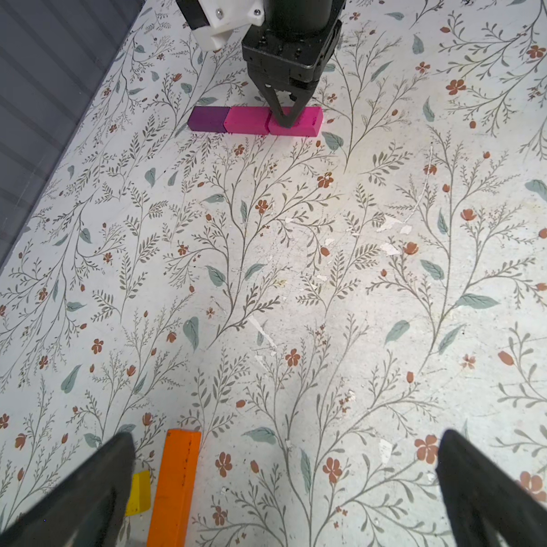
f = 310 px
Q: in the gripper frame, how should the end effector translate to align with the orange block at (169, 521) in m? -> Jog 0.094 metres to the left and 0.198 metres down.
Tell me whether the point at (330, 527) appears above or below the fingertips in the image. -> In the image, the point at (330, 527) is below the fingertips.
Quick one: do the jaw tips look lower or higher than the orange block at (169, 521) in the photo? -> In the photo, the jaw tips appear higher than the orange block at (169, 521).
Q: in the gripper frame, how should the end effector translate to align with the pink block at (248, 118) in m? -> Jog 0.042 metres to the left and 0.074 metres up.
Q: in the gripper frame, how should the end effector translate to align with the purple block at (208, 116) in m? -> Jog 0.097 metres to the left and 0.075 metres up.
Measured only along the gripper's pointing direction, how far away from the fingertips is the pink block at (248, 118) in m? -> 0.355 metres forward.
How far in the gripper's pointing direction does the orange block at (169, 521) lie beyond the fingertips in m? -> 0.077 metres along the approach axis.
